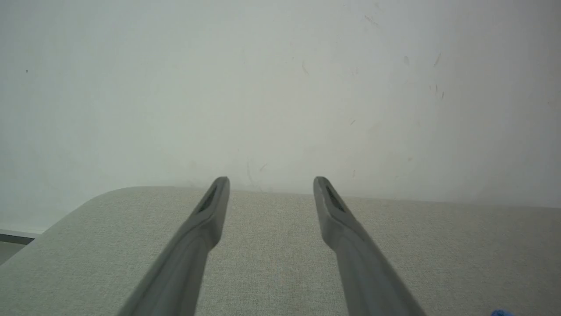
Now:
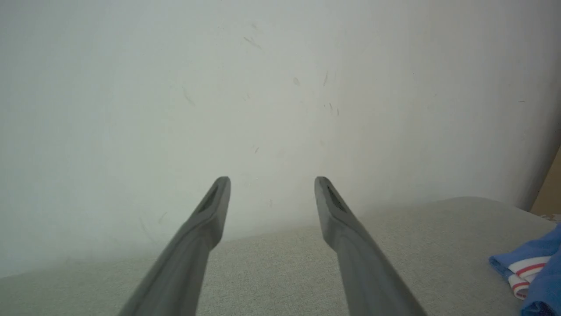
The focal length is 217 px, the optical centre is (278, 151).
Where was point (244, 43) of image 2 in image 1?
[362, 20]
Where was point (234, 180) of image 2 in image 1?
[327, 146]
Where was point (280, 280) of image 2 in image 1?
[371, 228]
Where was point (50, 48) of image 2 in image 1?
[209, 19]
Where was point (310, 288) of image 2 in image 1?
[398, 239]
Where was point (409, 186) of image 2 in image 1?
[504, 187]
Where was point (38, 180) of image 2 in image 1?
[184, 121]
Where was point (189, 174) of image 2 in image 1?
[291, 134]
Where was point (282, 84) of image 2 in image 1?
[390, 62]
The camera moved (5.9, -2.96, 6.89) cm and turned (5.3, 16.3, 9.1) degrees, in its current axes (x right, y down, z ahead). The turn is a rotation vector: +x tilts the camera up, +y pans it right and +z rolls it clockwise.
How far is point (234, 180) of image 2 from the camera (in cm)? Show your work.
Match in image 1: (327, 146)
Lens distortion: small
With the camera's turn undone = (327, 146) rotated by (-5.3, -16.3, -9.1) degrees = (265, 163)
Disparity in x = 265 - 234 = 31 px
Pixels from centre = 265 - 278 = -13 px
Depth = (focal length · move right - pixels from centre · move ahead) / disparity = (217 · 5.9 - (-13) · 6.89) / 31 = (1280.3 - (-89.57)) / 31 = 1369.87 / 31 = 44.2 cm
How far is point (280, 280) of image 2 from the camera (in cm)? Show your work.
Match in image 1: (371, 228)
Lens distortion: small
With the camera's turn undone = (371, 228) rotated by (-5.3, -16.3, -9.1) degrees = (318, 234)
Disparity in y = 234 - 280 = -46 px
Pixels from centre = 234 - 151 = 83 px
Depth = (focal length · move down - pixels from centre · move ahead) / disparity = (217 · (-2.96) - 83 · 6.89) / (-46) = (-642.32 - 571.87) / (-46) = -1214.19 / (-46) = 26.4 cm
